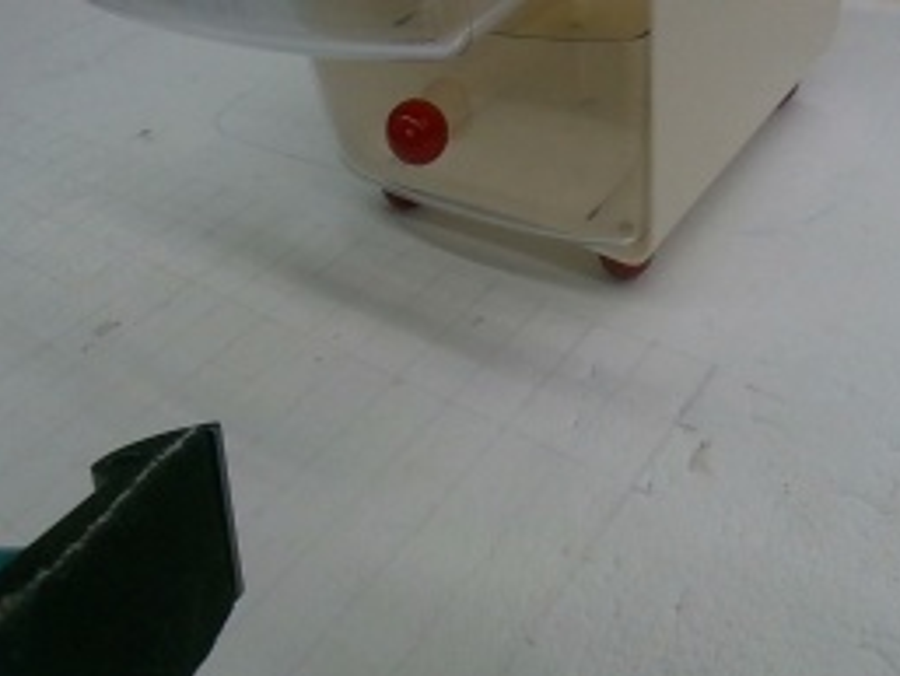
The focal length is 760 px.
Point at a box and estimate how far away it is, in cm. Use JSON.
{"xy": [597, 120], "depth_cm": 19.4}
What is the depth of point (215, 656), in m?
0.168
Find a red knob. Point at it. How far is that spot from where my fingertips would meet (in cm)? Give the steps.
Where the fingertips would meet: at (573, 464), depth ≈ 11.2 cm
Red knob: at (418, 127), depth ≈ 20.5 cm
Ahead = object depth - fingertip depth = 20.5 - 11.2 = 9.3 cm
Right of the fingertips ≈ -3.4 cm
Down from the fingertips ≈ -8.5 cm
Straight-line distance = √(ahead² + right² + down²) = √(9.3² + (-3.4)² + (-8.5)²) = 13.0 cm
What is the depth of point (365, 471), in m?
0.200
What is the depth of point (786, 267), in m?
0.238
